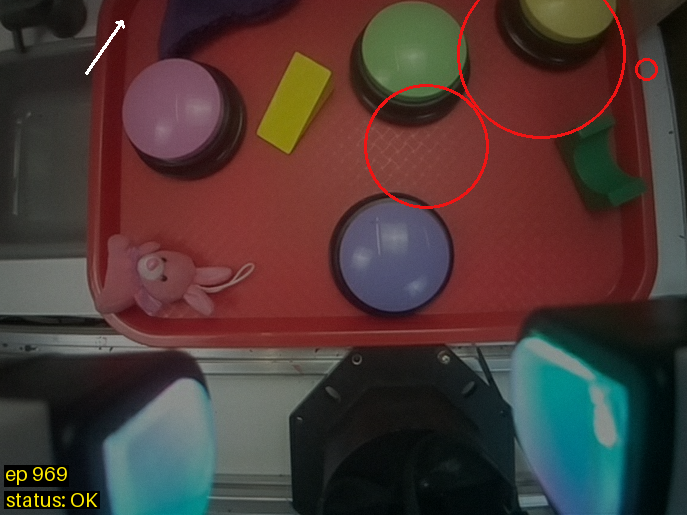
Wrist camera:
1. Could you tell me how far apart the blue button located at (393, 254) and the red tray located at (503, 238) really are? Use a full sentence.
Going straight from the blue button located at (393, 254) to the red tray located at (503, 238) covers 9.1 cm.
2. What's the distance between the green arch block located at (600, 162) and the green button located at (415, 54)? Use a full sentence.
The Euclidean distance from the green arch block located at (600, 162) to the green button located at (415, 54) measures 14.9 cm.
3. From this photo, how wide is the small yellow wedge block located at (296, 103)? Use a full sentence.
The small yellow wedge block located at (296, 103) has a width of 3.1 cm.
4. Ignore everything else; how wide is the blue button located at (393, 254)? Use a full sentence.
A grasp on the blue button located at (393, 254) requires a jaw opening of about 8.1 cm.
